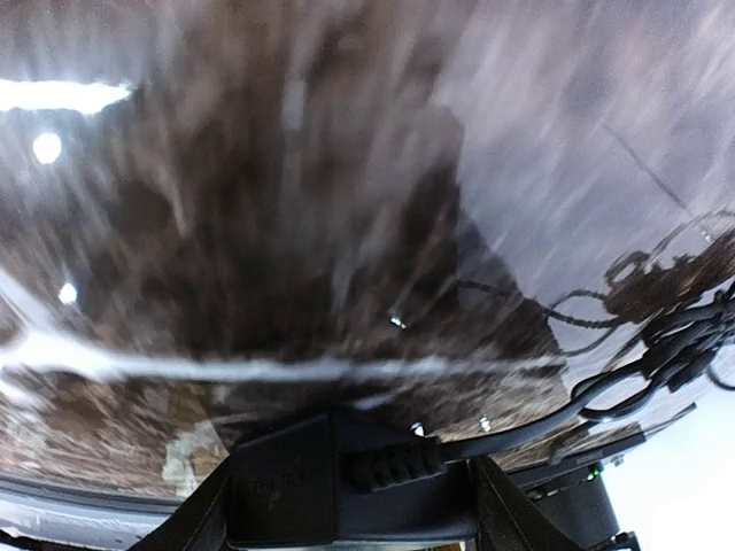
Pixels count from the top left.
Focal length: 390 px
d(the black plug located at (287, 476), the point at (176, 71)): 7.0 cm
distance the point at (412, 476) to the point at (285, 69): 6.8 cm
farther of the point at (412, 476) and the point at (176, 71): the point at (412, 476)
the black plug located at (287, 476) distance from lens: 6.9 cm
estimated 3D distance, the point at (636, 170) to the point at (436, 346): 4.1 cm
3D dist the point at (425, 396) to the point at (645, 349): 7.1 cm
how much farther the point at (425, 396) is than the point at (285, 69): 5.3 cm
